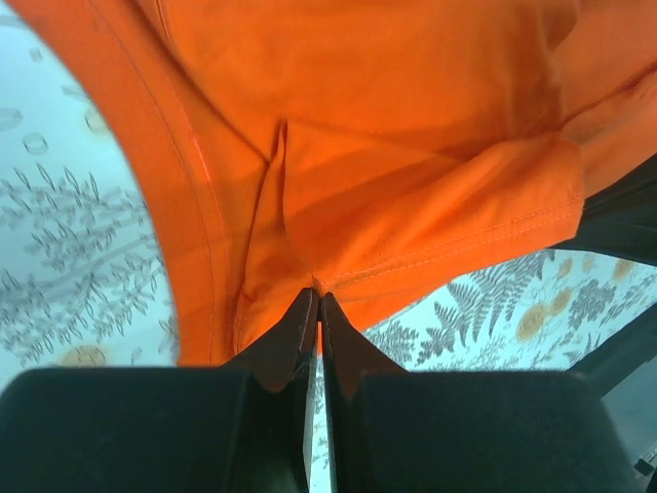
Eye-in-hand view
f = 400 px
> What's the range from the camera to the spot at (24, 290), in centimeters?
15.4 centimeters.
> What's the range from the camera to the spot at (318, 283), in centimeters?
17.4 centimeters.
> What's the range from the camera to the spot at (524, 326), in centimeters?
35.9 centimeters.
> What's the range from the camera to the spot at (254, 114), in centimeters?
16.5 centimeters.
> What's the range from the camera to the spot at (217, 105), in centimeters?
15.4 centimeters.
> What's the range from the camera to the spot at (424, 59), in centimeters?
19.8 centimeters.
